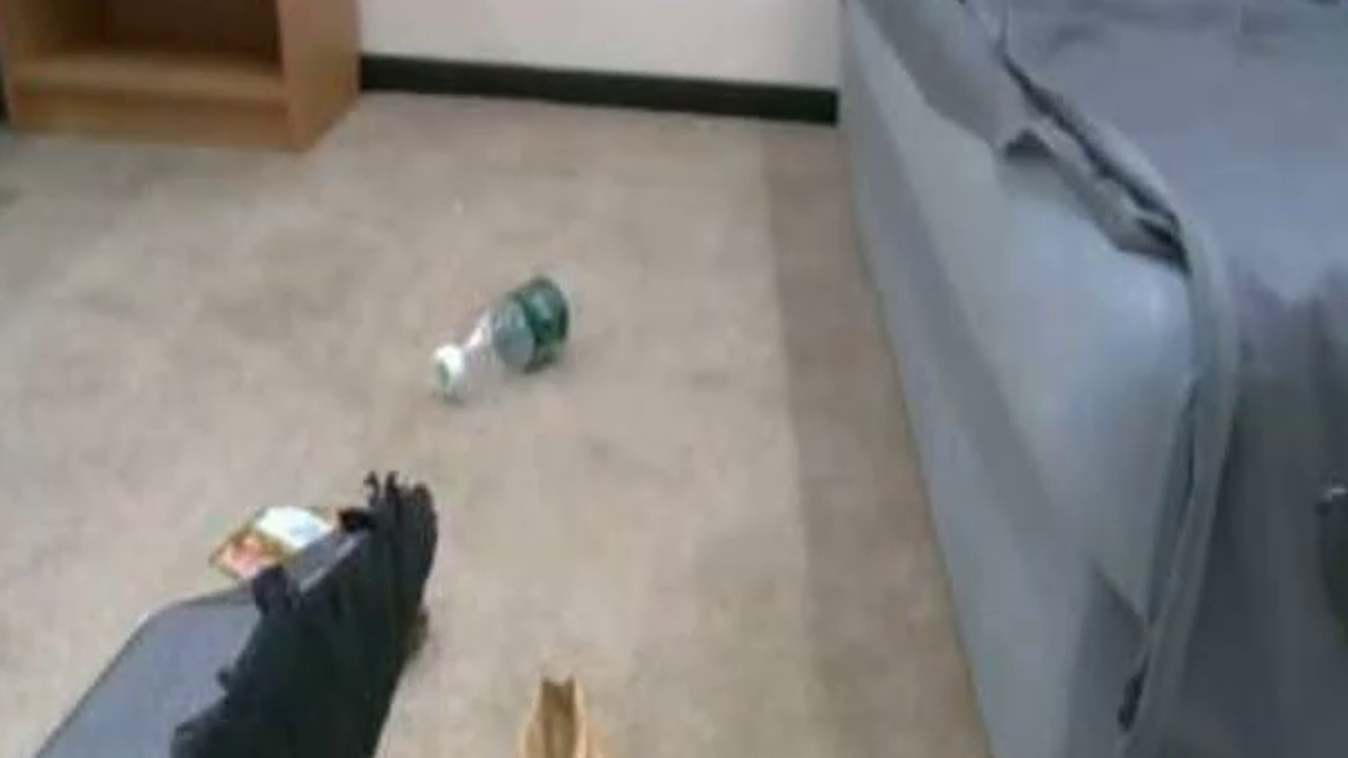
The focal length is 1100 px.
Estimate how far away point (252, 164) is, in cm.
152.4
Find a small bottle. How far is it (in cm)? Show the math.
Location: (521, 330)
Edges: (432, 385), (569, 303)
Size in the image = sqrt((569 - 432)^2 + (385 - 303)^2) = 160 px
True size ≈ 15.1 cm
Distance = focal length * true size / size in the image = 1100 * 15.1 / 160 = 103.8 cm
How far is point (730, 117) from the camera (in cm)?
191.2
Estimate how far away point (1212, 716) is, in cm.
49.0
